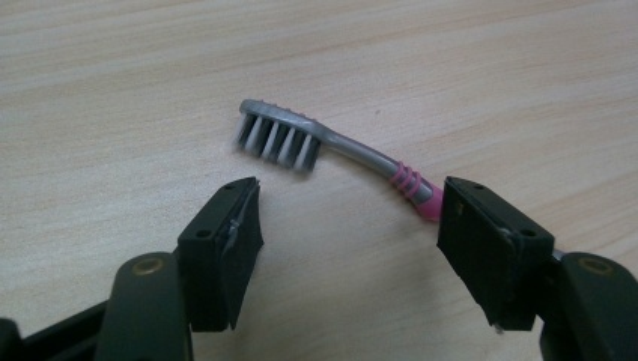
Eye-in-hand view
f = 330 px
The photo places point column 91, row 227 at a depth of 101mm.
Of point column 399, row 45 and point column 334, row 202, the one sitting further away is point column 399, row 45.
Between point column 464, row 218 and the toothbrush seen at column 351, row 149, the greater distance from the camera belongs to the toothbrush seen at column 351, row 149.
Along the camera's viewing axis, point column 519, row 68 is 145mm out.
In the real scene, point column 91, row 227 and the toothbrush seen at column 351, row 149 are separated by 88mm, point to point.
For point column 208, row 109 versus point column 227, row 321, closer to the camera is point column 227, row 321.
Point column 334, row 202 lies at a distance from point column 399, row 45 of about 73mm.
